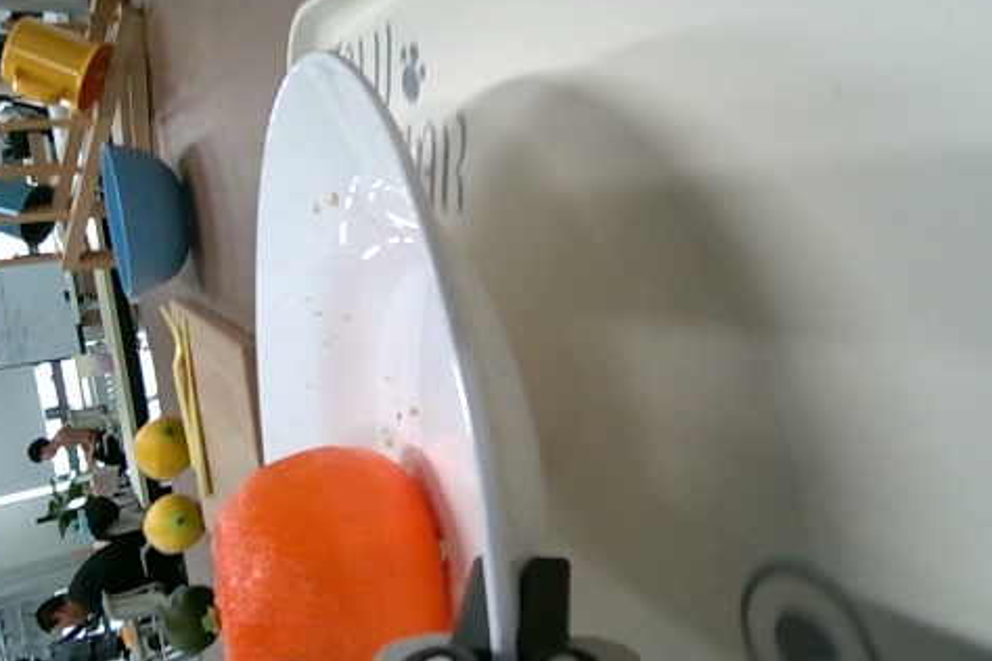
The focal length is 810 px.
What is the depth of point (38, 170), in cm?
89.9
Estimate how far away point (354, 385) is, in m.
0.273
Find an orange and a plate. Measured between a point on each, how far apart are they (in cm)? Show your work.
Orange: pixel (325, 544), depth ≈ 20.8 cm
Plate: pixel (386, 352), depth ≈ 25.9 cm
Gap across the image ≈ 4.7 cm
Depth gap = 25.9 − 20.8 = 5.1 cm
Distance = √(gap across the image² + depth gap²) = √(4.7² + 5.1²) = 6.9 cm
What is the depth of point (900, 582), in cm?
14.2
